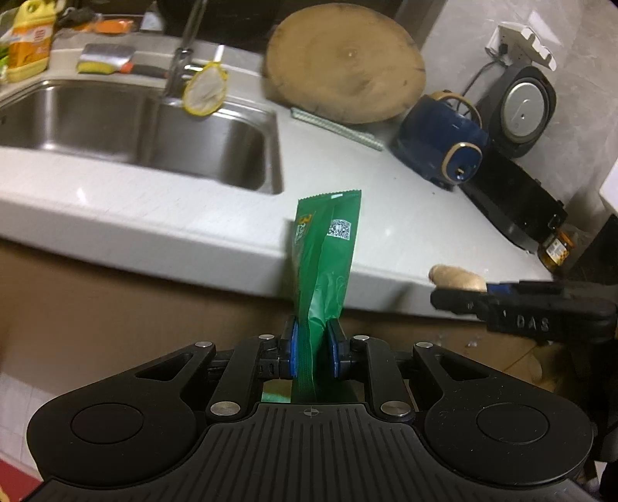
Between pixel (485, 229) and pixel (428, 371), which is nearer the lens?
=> Pixel (428, 371).
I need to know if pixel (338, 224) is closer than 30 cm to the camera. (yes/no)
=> Yes.
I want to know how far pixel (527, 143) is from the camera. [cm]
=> About 71.9 cm.
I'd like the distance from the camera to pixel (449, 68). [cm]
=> About 64.1 cm.
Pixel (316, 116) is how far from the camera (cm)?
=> About 60.1 cm.
